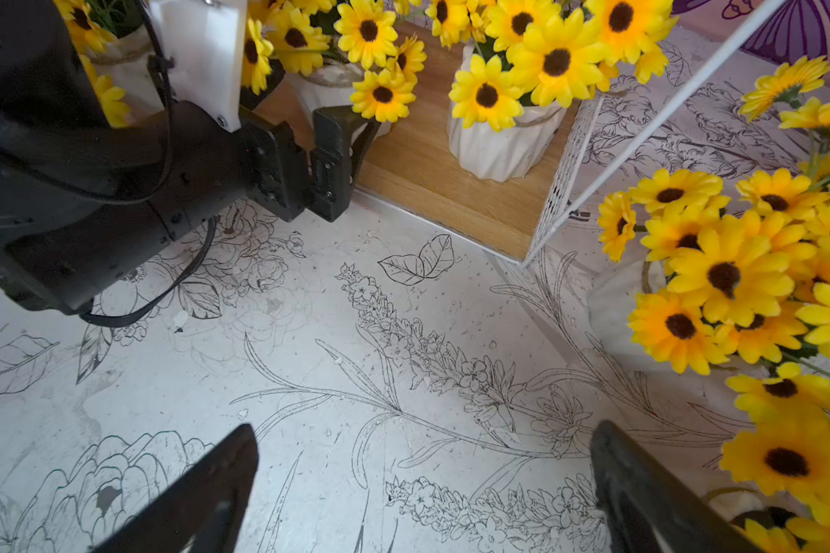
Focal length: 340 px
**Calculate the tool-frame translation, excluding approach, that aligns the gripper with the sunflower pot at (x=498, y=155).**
Right 2.2 in; up 1.2 in.

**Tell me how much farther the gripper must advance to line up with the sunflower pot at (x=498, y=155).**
8.4 in.

